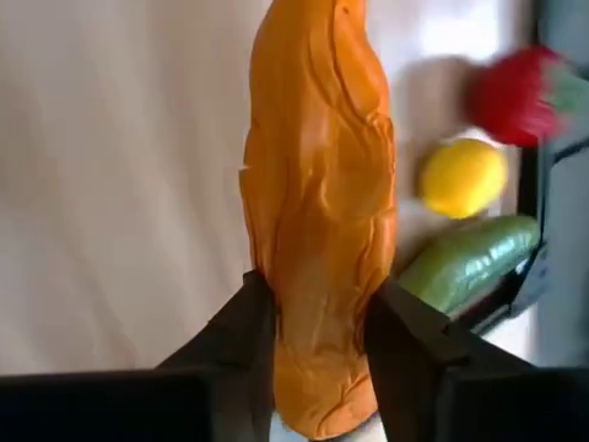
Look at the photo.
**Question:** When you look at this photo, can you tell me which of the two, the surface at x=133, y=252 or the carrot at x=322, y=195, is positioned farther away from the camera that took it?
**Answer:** the surface at x=133, y=252

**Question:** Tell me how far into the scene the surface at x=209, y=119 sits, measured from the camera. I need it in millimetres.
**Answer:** 212 millimetres

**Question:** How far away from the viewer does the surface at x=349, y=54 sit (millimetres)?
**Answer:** 84 millimetres

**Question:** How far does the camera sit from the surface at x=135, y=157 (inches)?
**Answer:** 7.7 inches

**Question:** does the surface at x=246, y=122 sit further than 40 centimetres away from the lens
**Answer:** no

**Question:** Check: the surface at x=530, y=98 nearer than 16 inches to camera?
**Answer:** yes

